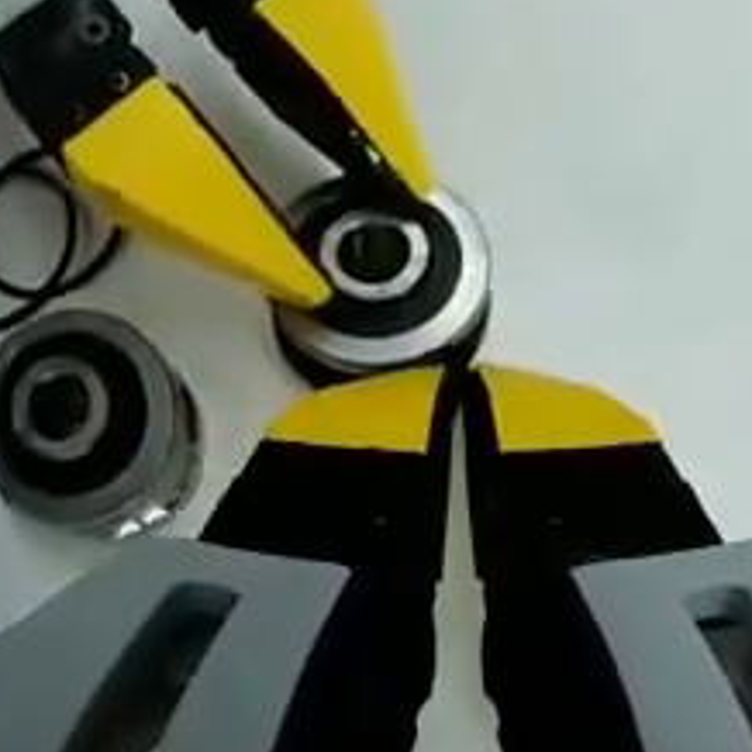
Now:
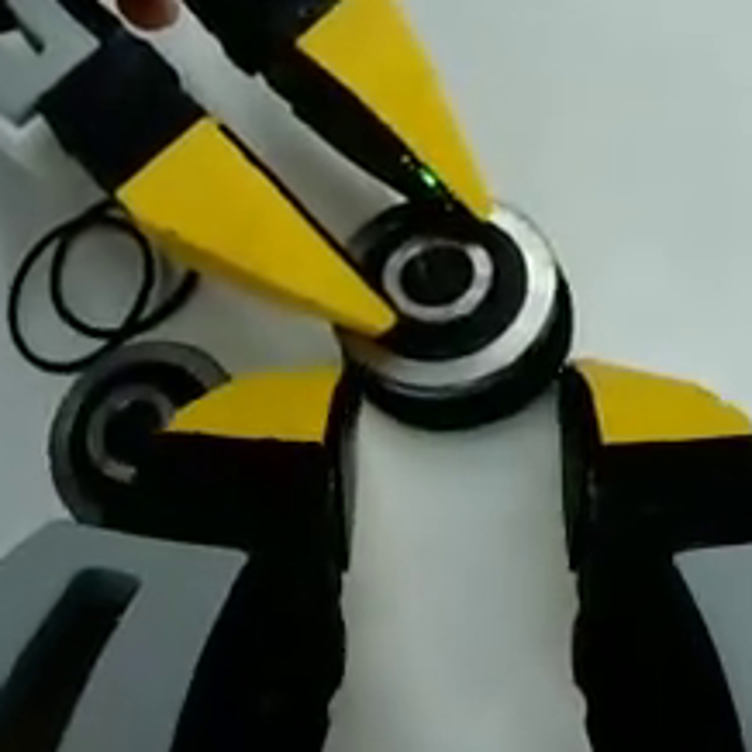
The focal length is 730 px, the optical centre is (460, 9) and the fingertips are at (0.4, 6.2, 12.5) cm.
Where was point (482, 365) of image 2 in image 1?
[414, 344]
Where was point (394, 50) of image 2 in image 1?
[353, 22]
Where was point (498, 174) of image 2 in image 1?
[440, 155]
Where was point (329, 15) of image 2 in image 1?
out of view
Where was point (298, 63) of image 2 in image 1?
[254, 27]
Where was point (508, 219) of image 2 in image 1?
[446, 201]
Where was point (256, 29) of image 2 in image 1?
out of view
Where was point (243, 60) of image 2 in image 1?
[189, 14]
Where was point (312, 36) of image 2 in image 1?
[271, 0]
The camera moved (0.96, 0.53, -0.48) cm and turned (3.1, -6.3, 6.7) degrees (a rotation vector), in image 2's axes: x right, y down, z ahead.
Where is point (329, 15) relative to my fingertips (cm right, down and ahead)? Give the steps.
Match in image 1: out of view, so can't triangulate
Estimated depth ≈ 13.3 cm
Right of the camera = (x − centre x) × depth ÷ focal length = (329 − 460) × 13.3 ÷ 730 = -2.4 cm
Down from the camera = (y − centre y) × depth ÷ focal length = (15 − 9) × 13.3 ÷ 730 = 0.1 cm
Offset = (right, down, depth) − fingertips = (-2.4, 0.1, 13.3) − (0.4, 6.2, 12.5) = (-2.8, -6.1, 0.8) cm
Between the fingers? no
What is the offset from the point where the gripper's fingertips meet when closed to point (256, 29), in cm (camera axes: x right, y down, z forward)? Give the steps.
Match in image 1: out of view, so can't triangulate
Estimated depth ≈ 13.3 cm
Right of the camera = (x − centre x) × depth ÷ focal length = (256 − 460) × 13.3 ÷ 730 = -3.7 cm
Down from the camera = (y − centre y) × depth ÷ focal length = (29 − 9) × 13.3 ÷ 730 = 0.4 cm
Offset = (right, down, depth) − fingertips = (-3.7, 0.4, 13.3) − (0.4, 6.2, 12.5) = (-4.1, -5.8, 0.8) cm
Between the fingers? no
